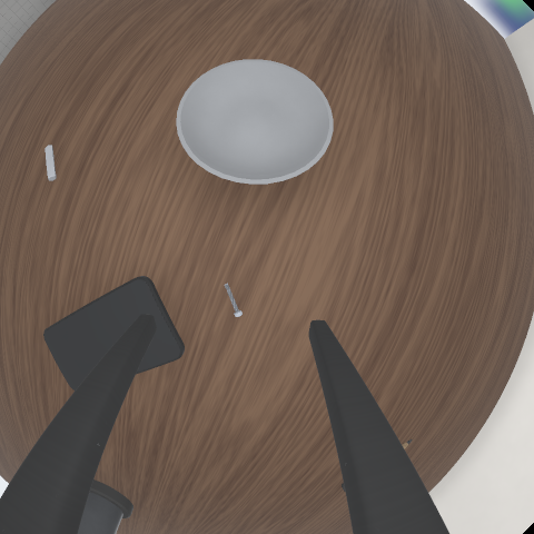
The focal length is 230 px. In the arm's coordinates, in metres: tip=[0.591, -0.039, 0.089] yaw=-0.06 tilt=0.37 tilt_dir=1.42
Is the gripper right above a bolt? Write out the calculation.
Bolt: pixel (238, 312)
Going straight down, the gripper lands at: (235, 300)
Offset right in the image: about 0.002 m
Offset up in the image: about -0.007 m
Image right, in the arm's axes = (cos(yaw), sin(yaw)) = (cos(-0.06), sin(-0.06)) = (0.998, -0.060)
Image up, in the arm's axes = (-sin(yaw), cos(yaw)) = (0.060, 0.998)
Move = offset right * image right + offset up * image up = 0.002 * (0.998, -0.060) + (-0.007) * (0.060, 0.998) = (0.002, -0.007) m
New position = tip + move = (0.591, -0.039) + (0.002, -0.007) = (0.593, -0.046) m
Distance to move = sqrt(0.002^2 + (-0.007)^2) = 0.007 m
Lined up (within 0.02 m)? 0.007 < 0.02, so yes
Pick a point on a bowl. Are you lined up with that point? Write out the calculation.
Bowl: pixel (255, 121)
Going straight down, the gripper lands at: (235, 300)
Offset right in the image: about 0.011 m
Offset up in the image: about 0.136 m
Image right, in the arm's axes = (cos(yaw), sin(yaw)) = (cos(-0.06), sin(-0.06)) = (0.998, -0.060)
Image up, in the arm's axes = (-sin(yaw), cos(yaw)) = (0.060, 0.998)
Move = offset right * image right + offset up * image up = 0.011 * (0.998, -0.060) + 0.136 * (0.060, 0.998) = (0.019, 0.135) m
New position = tip + move = (0.591, -0.039) + (0.019, 0.135) = (0.610, 0.096) m
Distance to move = sqrt(0.019^2 + 0.135^2) = 0.136 m
Lined up (within 0.02 m)? 0.136 >= 0.02, so no
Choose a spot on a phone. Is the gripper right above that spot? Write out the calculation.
Phone: pixel (106, 326)
Going straight down, the gripper lands at: (235, 300)
Offset right in the image: about -0.104 m
Offset up in the image: about -0.025 m
Image right, in the arm's axes = (cos(yaw), sin(yaw)) = (cos(-0.06), sin(-0.06)) = (0.998, -0.060)
Image up, in the arm's axes = (-sin(yaw), cos(yaw)) = (0.060, 0.998)
Move = offset right * image right + offset up * image up = -0.104 * (0.998, -0.060) + (-0.025) * (0.060, 0.998) = (-0.105, -0.019) m
New position = tip + move = (0.591, -0.039) + (-0.105, -0.019) = (0.486, -0.058) m
Distance to move = sqrt((-0.105)^2 + (-0.019)^2) = 0.107 m
Lined up (within 0.02 m)? 0.107 >= 0.02, so no
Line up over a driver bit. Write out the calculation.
Driver bit: pixel (50, 162)
Going straight down, the gripper lands at: (235, 300)
Offset right in the image: about -0.180 m
Offset up in the image: about 0.117 m
Image right, in the arm's axes = (cos(yaw), sin(yaw)) = (cos(-0.06), sin(-0.06)) = (0.998, -0.060)
Image up, in the arm's axes = (-sin(yaw), cos(yaw)) = (0.060, 0.998)
Move = offset right * image right + offset up * image up = -0.180 * (0.998, -0.060) + 0.117 * (0.060, 0.998) = (-0.173, 0.128) m
New position = tip + move = (0.591, -0.039) + (-0.173, 0.128) = (0.418, 0.089) m
Distance to move = sqrt((-0.173)^2 + 0.128^2) = 0.215 m
Lined up before moving (within 0.02 m)? 0.215 >= 0.02, so no
